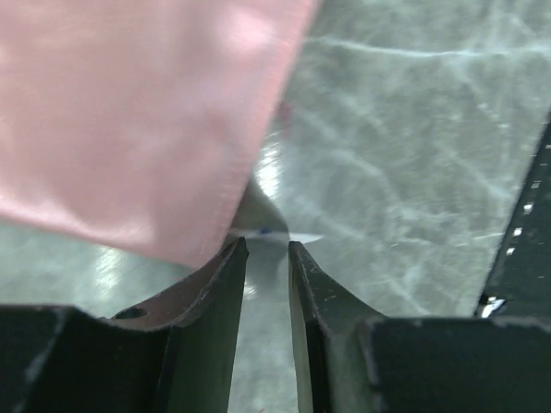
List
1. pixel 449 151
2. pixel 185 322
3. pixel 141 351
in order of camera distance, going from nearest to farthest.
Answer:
pixel 141 351, pixel 185 322, pixel 449 151

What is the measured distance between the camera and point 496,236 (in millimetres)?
187

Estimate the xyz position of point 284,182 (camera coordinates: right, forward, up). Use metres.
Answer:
(0.004, 0.148, 0.010)

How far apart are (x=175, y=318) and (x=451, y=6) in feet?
0.502

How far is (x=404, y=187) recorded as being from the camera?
163 millimetres

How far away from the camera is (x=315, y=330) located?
2.46 inches

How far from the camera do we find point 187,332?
0.217ft

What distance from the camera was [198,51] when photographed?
125mm

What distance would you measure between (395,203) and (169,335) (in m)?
0.132

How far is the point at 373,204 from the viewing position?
0.163 m

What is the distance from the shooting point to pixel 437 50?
0.146m

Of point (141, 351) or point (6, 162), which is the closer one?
point (141, 351)

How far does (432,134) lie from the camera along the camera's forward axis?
0.519 ft

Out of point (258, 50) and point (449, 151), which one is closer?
point (258, 50)

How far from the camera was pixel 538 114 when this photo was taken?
168mm

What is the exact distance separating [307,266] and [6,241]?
109 mm

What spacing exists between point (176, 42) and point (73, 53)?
33mm

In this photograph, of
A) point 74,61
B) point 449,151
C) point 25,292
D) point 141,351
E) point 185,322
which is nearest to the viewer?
point 141,351

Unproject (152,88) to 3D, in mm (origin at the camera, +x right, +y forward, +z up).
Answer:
(-43, 125, 41)

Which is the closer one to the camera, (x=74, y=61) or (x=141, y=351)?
(x=141, y=351)

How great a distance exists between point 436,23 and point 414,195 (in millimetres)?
72

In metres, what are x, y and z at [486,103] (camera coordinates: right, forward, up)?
(0.095, 0.160, 0.046)

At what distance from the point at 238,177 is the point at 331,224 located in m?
0.048
